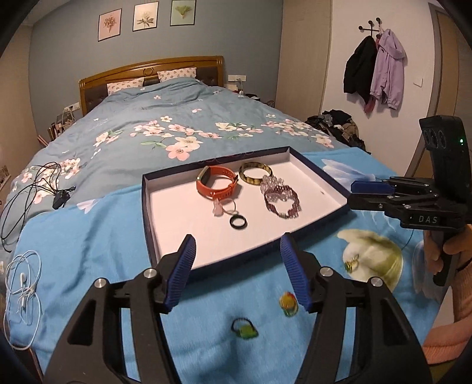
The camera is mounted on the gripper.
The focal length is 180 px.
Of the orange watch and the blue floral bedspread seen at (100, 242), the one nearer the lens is the blue floral bedspread.
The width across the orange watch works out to 0.060 m.
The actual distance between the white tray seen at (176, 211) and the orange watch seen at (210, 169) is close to 0.096 m.
